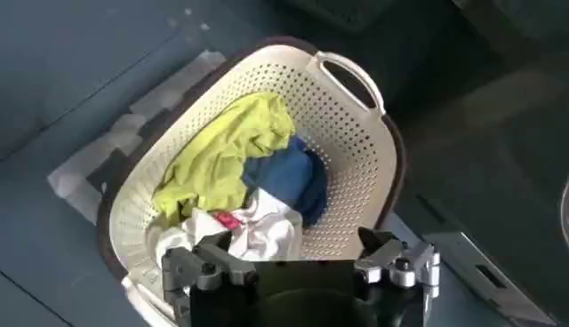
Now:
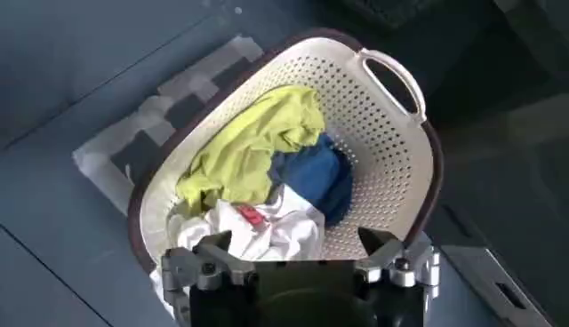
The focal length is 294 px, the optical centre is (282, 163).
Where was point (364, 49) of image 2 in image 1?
[319, 52]
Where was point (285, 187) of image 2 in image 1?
[260, 190]
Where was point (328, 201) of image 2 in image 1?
[304, 201]
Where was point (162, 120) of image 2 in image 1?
[135, 137]
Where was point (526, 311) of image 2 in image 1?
[507, 290]
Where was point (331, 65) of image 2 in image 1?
[292, 70]
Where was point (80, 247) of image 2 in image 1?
[60, 269]
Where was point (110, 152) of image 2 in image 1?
[86, 173]
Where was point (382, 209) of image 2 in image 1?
[355, 202]
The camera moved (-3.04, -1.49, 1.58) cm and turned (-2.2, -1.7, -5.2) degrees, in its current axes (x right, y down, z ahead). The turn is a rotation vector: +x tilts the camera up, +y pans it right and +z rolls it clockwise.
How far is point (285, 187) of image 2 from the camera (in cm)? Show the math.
Match in image 1: (260, 190)
Lens distortion: small
With the camera's turn undone = (260, 190) rotated by (2.2, 1.7, 5.2) degrees = (267, 177)
Shift in x = 267 - 285 = -18 px
Pixels from centre = 267 - 282 = -15 px
Depth = (focal length · move right - pixels from centre · move ahead) / shift = (294 · (-3.04) - (-15) · 1.58) / (-18) = (-893.76 - (-23.7)) / (-18) = -870.06 / (-18) = 48.3 cm
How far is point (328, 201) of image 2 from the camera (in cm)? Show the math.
Match in image 1: (304, 201)
Lens distortion: small
With the camera's turn undone = (304, 201) rotated by (2.2, 1.7, 5.2) degrees = (310, 192)
Shift in x = 310 - 328 = -18 px
Pixels from centre = 310 - 282 = 28 px
Depth = (focal length · move right - pixels from centre · move ahead) / shift = (294 · (-3.04) - 28 · 1.58) / (-18) = (-893.76 - 44.24) / (-18) = -938 / (-18) = 52.1 cm
